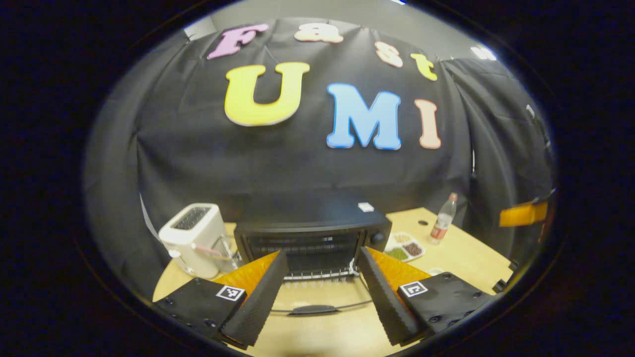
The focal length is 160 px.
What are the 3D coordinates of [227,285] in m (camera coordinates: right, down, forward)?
(-0.059, 0.077, 0.069)

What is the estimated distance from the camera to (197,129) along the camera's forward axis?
1.473 ft

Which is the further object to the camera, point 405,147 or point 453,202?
point 405,147

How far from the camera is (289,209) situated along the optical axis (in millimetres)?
366

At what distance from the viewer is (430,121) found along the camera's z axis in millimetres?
567

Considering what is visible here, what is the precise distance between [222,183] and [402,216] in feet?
2.592

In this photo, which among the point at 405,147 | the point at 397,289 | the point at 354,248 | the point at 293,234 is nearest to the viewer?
the point at 397,289

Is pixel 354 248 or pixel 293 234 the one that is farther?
pixel 354 248

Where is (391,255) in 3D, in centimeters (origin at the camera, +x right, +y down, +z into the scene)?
(23.0, 26.3, 40.7)

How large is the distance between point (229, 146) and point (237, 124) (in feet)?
0.304

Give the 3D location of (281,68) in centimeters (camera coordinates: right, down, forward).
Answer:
(-14.5, -50.3, 46.0)

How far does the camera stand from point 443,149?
59.0 centimetres

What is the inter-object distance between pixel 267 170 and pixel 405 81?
78.2 centimetres

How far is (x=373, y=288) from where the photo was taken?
0.083m

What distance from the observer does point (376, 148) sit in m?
0.609

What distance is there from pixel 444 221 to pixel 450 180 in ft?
1.199

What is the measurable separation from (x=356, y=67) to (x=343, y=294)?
0.905 meters

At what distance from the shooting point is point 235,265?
0.312 m

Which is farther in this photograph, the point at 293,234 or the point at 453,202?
the point at 453,202

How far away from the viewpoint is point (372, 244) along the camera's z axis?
0.323m

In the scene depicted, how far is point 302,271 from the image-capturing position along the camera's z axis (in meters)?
0.328

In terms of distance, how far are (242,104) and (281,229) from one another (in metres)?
0.508

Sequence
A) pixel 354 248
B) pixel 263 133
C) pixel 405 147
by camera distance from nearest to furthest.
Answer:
pixel 354 248 < pixel 263 133 < pixel 405 147
